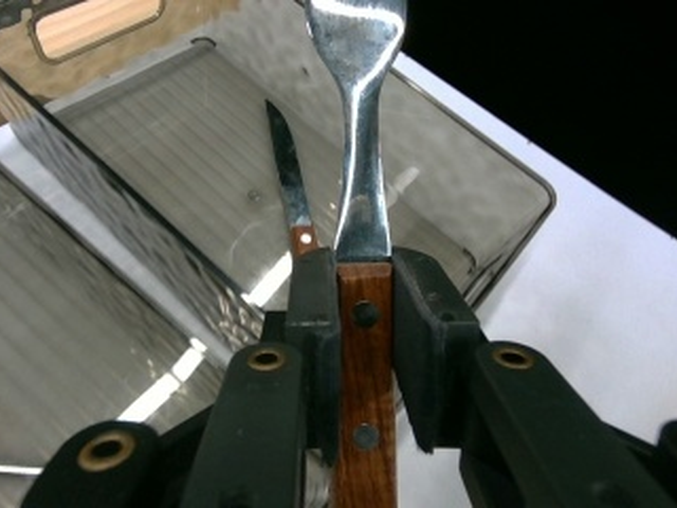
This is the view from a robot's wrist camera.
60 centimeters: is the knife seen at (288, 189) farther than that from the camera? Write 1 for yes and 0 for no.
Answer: 0
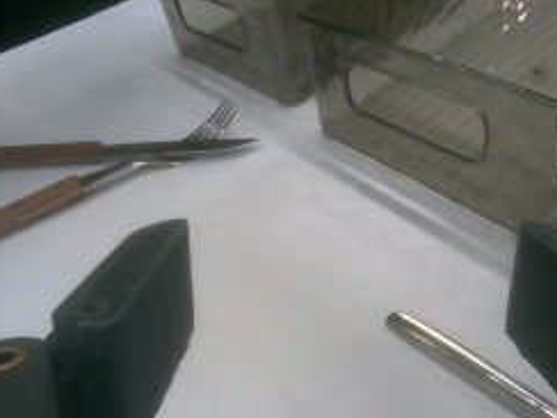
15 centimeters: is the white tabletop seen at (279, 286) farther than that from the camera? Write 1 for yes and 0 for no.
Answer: 1
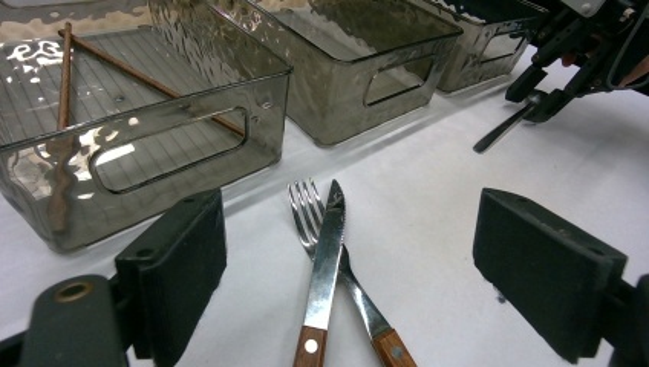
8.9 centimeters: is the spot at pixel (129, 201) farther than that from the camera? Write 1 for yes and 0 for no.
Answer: 1
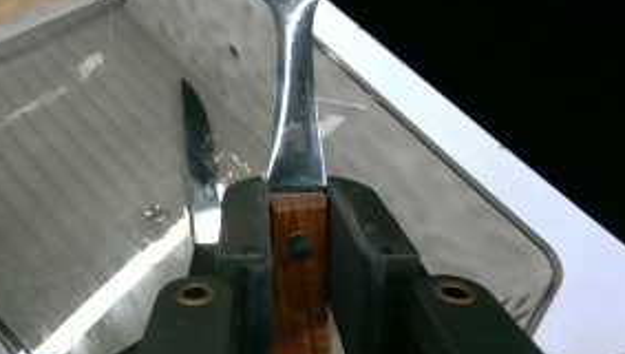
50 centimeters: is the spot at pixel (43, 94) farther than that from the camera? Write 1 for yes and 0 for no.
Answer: 0
